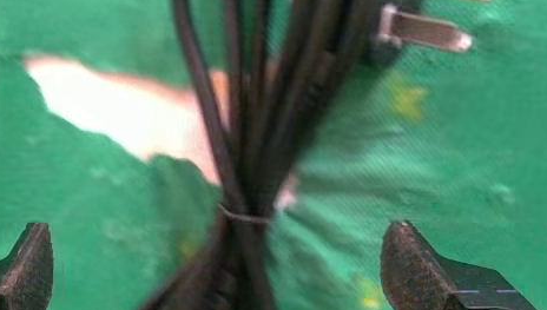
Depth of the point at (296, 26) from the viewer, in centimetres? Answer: 17.3 centimetres
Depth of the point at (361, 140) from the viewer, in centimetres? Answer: 19.3 centimetres
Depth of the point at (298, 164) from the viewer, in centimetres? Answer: 19.5 centimetres
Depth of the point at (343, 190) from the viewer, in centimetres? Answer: 19.5 centimetres
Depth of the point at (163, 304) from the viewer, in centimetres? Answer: 19.1 centimetres
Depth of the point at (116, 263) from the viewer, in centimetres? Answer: 19.9 centimetres
